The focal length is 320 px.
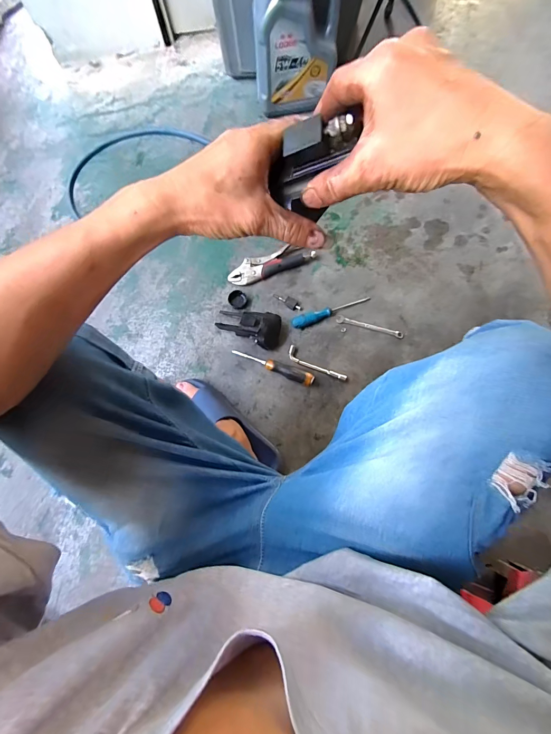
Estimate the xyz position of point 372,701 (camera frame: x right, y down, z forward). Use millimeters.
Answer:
(53, 182, 176)

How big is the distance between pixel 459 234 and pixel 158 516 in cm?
89.7

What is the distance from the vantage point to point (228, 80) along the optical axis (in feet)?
3.055

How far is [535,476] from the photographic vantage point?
0.244 m

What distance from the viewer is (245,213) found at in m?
0.250

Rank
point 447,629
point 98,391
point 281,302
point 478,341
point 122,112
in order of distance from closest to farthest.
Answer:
1. point 447,629
2. point 478,341
3. point 98,391
4. point 281,302
5. point 122,112

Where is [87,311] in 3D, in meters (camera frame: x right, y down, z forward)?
(-0.155, -0.046, 0.268)

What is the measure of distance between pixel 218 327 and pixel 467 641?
26.63 inches

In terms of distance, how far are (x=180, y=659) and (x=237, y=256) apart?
0.765 metres

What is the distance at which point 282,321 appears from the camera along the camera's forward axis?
766 mm

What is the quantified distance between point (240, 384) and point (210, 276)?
0.283 metres

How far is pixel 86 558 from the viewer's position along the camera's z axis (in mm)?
657

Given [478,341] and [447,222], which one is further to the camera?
[447,222]

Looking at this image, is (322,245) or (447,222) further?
(447,222)

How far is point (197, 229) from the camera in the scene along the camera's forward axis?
0.253m

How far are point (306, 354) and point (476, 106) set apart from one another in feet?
1.901

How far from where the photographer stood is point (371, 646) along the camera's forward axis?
0.767 feet

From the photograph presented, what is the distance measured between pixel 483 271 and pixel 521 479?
2.299 ft

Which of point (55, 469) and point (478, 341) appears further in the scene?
point (55, 469)

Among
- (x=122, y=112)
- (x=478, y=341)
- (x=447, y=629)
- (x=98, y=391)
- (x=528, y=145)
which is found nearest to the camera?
(x=528, y=145)

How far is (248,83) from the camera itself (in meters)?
0.920

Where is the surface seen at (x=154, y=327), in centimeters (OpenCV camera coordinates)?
(-29.3, -9.5, 78.5)

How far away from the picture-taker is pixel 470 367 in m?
0.260
